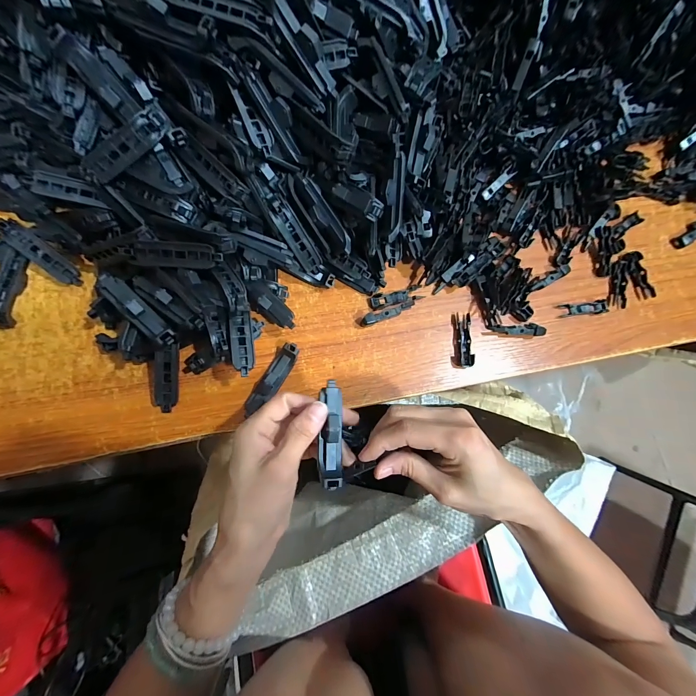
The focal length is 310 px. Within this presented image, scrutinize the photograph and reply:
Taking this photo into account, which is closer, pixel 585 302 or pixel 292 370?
pixel 292 370

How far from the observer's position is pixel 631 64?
329 mm

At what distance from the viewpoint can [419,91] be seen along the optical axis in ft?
0.801

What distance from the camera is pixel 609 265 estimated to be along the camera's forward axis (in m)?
0.344

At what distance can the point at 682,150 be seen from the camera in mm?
377

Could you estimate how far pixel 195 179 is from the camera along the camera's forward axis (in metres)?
0.253

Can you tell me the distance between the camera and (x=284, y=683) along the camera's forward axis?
8.56 inches

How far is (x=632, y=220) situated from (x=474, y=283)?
221 millimetres

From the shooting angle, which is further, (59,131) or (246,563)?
(59,131)

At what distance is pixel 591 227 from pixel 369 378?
12.02 inches

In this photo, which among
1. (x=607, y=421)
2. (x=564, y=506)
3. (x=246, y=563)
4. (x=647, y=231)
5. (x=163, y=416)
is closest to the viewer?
(x=246, y=563)

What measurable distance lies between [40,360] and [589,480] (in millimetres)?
1088

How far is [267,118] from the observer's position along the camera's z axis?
0.237m

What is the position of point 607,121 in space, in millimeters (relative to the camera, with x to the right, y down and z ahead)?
(292, -255, 349)

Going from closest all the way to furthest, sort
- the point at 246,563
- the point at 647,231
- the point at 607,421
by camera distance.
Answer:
the point at 246,563, the point at 647,231, the point at 607,421

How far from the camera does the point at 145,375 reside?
27.8 cm

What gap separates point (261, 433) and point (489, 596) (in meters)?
0.471

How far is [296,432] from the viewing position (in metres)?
0.214

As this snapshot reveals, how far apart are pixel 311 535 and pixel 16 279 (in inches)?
15.26

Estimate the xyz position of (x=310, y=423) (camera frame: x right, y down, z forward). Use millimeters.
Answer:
(-26, 54, 220)

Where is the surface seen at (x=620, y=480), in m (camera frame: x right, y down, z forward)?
(0.840, 0.408, 0.956)

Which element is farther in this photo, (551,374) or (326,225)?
(551,374)

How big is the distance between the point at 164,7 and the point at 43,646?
0.767 metres
